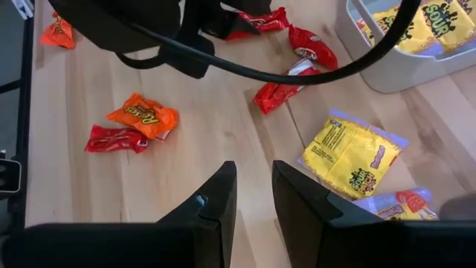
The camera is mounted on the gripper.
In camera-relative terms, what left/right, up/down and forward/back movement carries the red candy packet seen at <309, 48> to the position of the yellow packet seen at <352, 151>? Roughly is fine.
right by 3 centimetres; down by 12 centimetres; back by 4 centimetres
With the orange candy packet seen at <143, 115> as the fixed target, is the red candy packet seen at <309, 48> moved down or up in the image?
down
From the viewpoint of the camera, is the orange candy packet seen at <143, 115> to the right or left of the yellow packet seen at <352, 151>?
left
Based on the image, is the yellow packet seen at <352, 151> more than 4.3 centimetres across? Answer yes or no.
yes
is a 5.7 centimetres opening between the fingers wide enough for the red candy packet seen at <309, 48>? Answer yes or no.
yes
